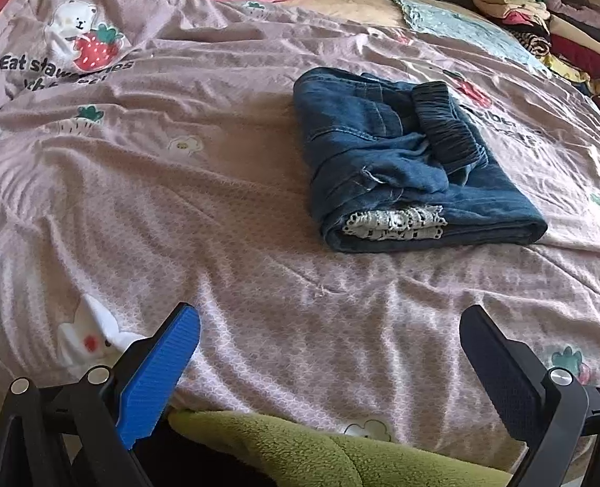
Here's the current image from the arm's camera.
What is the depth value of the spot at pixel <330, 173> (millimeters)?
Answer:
177
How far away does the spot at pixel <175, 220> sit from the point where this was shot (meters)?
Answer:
0.202
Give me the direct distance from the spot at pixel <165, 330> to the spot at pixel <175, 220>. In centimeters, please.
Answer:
12.5
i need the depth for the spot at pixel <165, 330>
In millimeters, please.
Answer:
92
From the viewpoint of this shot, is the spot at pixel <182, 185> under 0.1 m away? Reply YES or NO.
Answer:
NO
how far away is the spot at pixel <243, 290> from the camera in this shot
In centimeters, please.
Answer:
18.5
